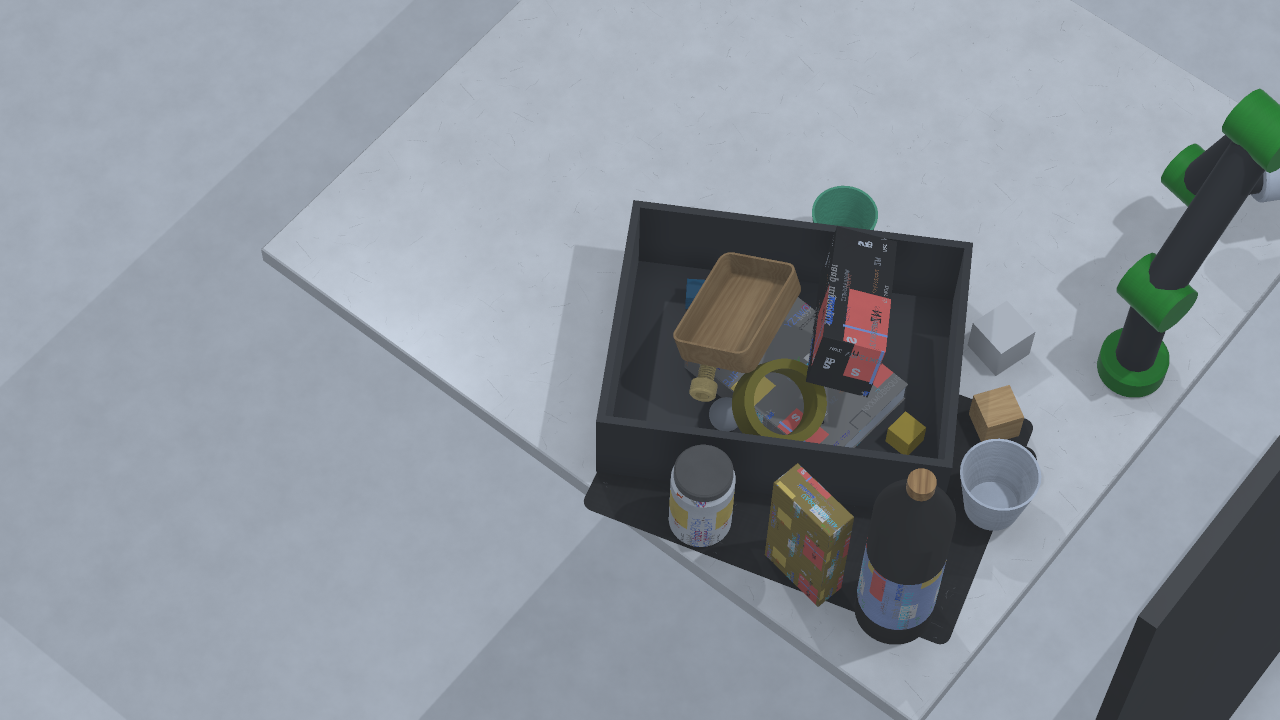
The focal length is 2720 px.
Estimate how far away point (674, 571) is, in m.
4.09
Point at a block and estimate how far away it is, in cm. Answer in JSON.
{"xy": [905, 434], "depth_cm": 313.8}
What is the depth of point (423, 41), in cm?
457.3
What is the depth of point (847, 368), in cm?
305.1
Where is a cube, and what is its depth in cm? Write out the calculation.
Location: (996, 414)
Edges: (989, 390), (1003, 438)
Apparent size = sqrt((1003 - 989)^2 + (438 - 390)^2) = 50 px
Real size: about 5.8 cm
Depth = focal length * real size / apparent size = 2720 * 5.8 / 50 = 315.5 cm
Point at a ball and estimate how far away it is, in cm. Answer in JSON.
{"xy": [722, 415], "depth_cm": 314.2}
